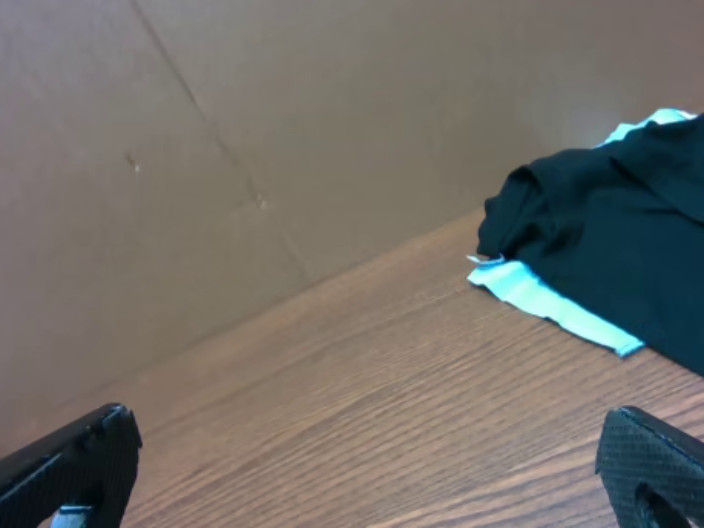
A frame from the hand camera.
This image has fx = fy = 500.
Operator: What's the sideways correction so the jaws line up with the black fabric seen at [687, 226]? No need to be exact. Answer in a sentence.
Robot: The lateral offset of the black fabric seen at [687, 226] from the gripper fingertips is 23 cm to the right.
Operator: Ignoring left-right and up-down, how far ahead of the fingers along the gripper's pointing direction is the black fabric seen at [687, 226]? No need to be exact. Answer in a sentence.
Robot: The approach-axis offset between the TCP and the black fabric seen at [687, 226] is 27 cm.
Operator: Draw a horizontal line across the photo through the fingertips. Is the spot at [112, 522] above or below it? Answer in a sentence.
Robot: The spot at [112, 522] appears below the fingertips in the photo.
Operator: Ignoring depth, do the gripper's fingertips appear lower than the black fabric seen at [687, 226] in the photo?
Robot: Yes.
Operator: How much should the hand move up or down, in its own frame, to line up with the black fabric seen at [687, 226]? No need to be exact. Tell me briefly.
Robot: It's 6 cm down.
